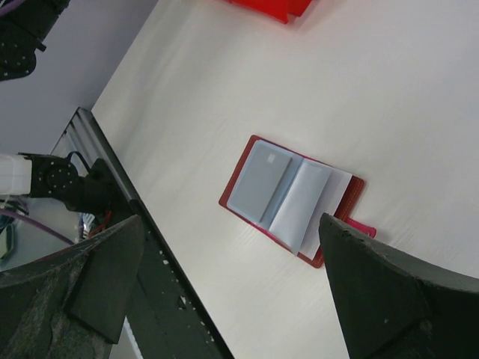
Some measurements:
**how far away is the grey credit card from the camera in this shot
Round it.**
14 in

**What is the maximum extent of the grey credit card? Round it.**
4 in

